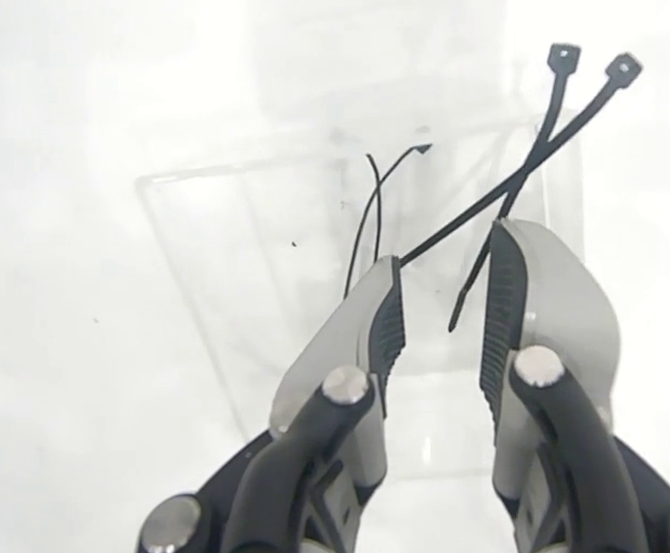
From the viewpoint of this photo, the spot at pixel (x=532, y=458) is 3.1 in away.
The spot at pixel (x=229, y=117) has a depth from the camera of 5.6 in.
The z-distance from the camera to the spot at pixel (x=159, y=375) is 7.6 in.
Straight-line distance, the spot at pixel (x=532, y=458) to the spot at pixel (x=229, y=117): 4.6 in.
